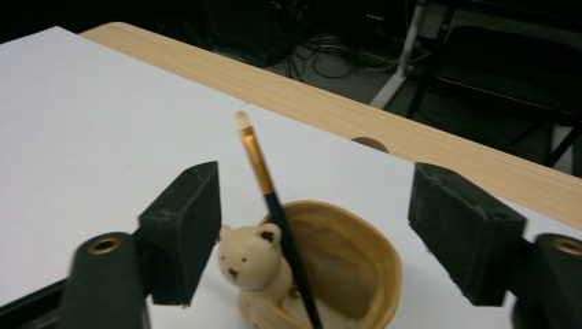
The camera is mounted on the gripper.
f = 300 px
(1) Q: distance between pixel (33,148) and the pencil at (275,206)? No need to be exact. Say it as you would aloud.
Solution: Thirty-one centimetres
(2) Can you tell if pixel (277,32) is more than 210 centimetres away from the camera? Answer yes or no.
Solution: No
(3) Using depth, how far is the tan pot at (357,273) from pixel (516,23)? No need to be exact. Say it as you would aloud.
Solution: One hundred forty-two centimetres
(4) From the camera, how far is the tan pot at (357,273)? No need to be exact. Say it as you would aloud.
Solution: Eighteen centimetres
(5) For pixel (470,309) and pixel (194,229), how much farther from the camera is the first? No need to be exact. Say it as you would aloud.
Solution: Thirteen centimetres
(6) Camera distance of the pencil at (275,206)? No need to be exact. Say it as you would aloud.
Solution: Thirteen centimetres
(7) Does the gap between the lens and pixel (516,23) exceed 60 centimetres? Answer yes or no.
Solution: Yes
